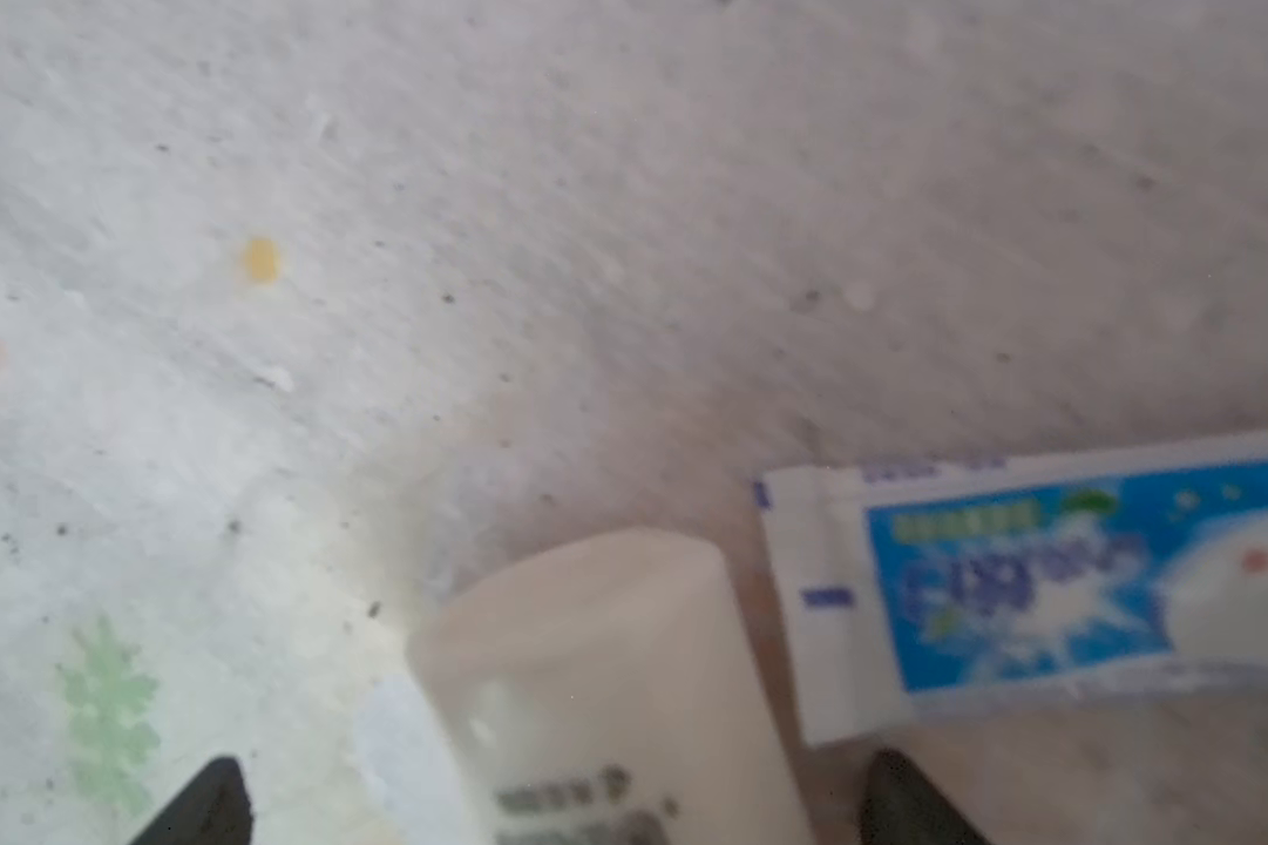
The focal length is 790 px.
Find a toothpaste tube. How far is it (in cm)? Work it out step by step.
Position in the image: (1247, 558)
Edge pixels: (1227, 436), (1259, 682)
Size in pixels = √((1259 − 1227)² + (682 − 436)²) = 248 px
True size ≈ 2.6 cm
Depth = focal length × true size ÷ size in pixels = 790 × 2.6 ÷ 248 = 8.3 cm
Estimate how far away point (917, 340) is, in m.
0.091
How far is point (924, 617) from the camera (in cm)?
9.1
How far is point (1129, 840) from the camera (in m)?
0.093
